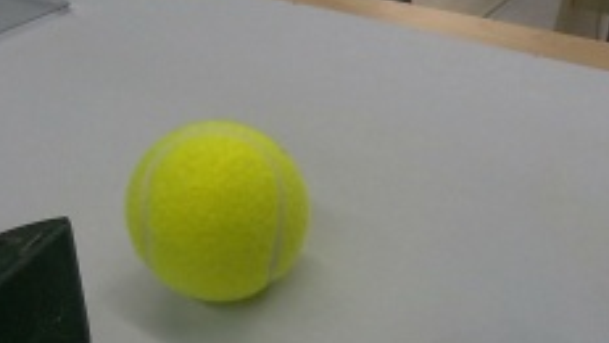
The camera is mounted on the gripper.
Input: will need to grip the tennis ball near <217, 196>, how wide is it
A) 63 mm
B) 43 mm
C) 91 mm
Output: A
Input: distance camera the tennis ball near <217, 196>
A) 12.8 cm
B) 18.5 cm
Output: B
